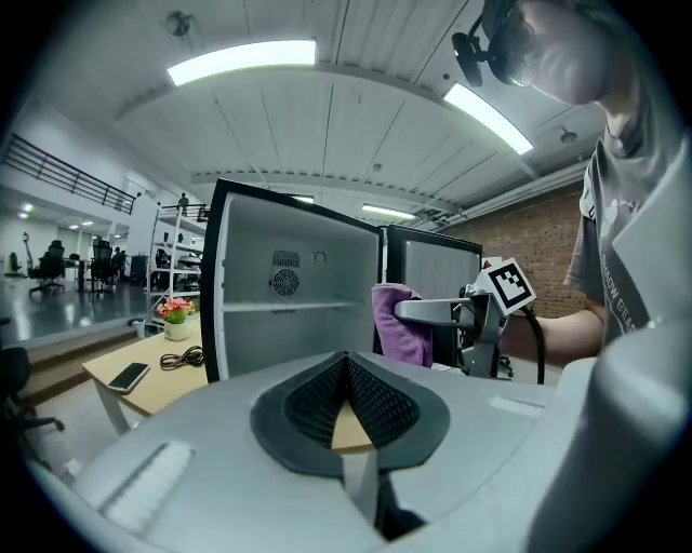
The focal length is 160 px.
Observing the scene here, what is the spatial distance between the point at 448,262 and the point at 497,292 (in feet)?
1.093

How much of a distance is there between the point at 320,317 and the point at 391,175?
2.763 metres

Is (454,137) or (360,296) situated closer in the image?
(360,296)

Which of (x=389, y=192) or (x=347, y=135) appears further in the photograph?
(x=389, y=192)

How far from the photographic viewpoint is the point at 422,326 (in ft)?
0.654

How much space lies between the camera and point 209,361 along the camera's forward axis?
20.3 centimetres

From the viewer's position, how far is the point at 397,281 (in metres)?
0.410

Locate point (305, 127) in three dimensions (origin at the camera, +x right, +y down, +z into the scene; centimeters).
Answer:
(-47.2, -174.9, 153.9)

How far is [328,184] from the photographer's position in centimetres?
264.1

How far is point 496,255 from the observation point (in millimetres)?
2307

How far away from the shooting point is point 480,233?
2655 mm

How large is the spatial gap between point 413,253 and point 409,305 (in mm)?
255

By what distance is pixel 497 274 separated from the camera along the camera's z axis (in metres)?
0.165

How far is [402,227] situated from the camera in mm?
417

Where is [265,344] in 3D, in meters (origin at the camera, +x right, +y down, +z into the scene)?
(-0.238, 0.210, 0.442)

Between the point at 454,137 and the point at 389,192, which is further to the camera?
the point at 389,192

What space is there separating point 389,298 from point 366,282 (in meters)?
0.236
